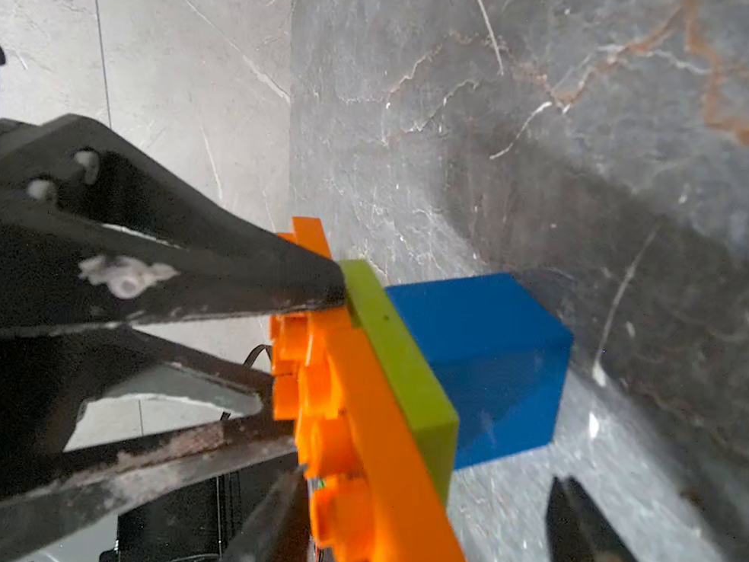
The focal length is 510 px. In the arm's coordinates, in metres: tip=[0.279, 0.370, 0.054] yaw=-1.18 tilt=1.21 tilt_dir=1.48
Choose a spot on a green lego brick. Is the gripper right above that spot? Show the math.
Green lego brick: pixel (422, 399)
Spot straight below the gripper: (623, 456)
Offset right in the picture ≈ -0.006 m
Offset up in the picture ≈ 0.017 m
Picture right, in the arm's axes = (cos(yaw), sin(yaw)) = (cos(-1.18), sin(-1.18)) = (0.381, -0.925)
Picture up, in the arm's axes = (-sin(yaw), cos(yaw)) = (0.925, 0.381)
Move = offset right * picture right + offset up * picture up = -0.006 * (0.381, -0.925) + 0.017 * (0.925, 0.381) = (0.013, 0.012) m
Target = tip + move = (0.279, 0.370) + (0.013, 0.012) = (0.292, 0.382) m
Length of the move = sqrt(0.013^2 + 0.012^2) = 0.018 m
Lined up (within 0.02 m)? 0.018 < 0.02, so yes
